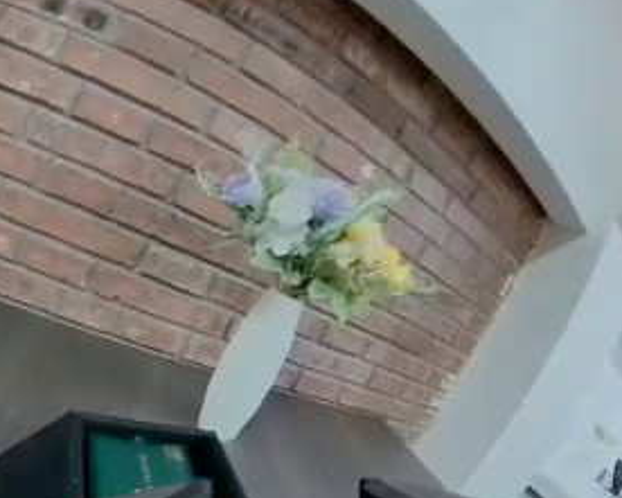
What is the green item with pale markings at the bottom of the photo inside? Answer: It is inside a black open-topped box.
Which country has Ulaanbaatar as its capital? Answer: Mongolia
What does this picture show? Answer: A tilted view of a white vase of flowers on a dark surface in front of a brick wall, with a black box holding something green in the lower left corner.
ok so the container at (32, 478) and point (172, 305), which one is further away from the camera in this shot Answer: Point (172, 305).
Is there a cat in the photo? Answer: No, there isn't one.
